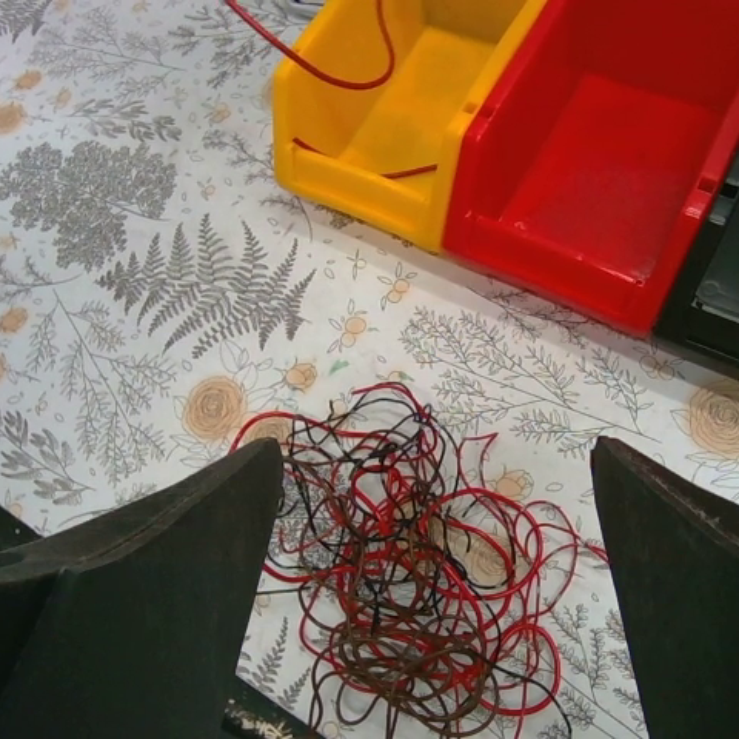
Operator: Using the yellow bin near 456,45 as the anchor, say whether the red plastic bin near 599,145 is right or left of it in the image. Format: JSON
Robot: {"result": "right"}
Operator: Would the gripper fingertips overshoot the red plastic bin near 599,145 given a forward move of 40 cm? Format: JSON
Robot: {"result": true}
